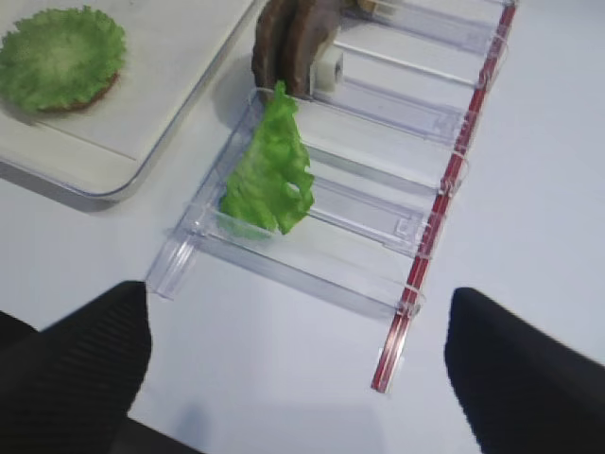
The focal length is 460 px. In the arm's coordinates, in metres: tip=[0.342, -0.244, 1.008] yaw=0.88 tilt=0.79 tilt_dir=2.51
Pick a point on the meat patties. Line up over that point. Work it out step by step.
Meat patties: at (294, 43)
Going straight down, the gripper lands at: (317, 373)
Gap right in the picture ≈ -0.014 m
Gap up in the picture ≈ 0.216 m
Picture right, in the arm's axes = (cos(yaw), sin(yaw)) = (cos(0.88), sin(0.88)) = (0.637, 0.771)
Picture up, in the arm's axes = (-sin(yaw), cos(yaw)) = (-0.771, 0.637)
Move = gap right × picture right + gap up × picture up = -0.014 × (0.637, 0.771) + 0.216 × (-0.771, 0.637) = (-0.175, 0.127) m
Goal = tip + move = (0.342, -0.244) + (-0.175, 0.127) = (0.167, -0.117) m
Length of the move = √((-0.175)² + 0.127²) = 0.216 m
Lined up already (within 0.02 m)? 0.216 ≥ 0.02, so no
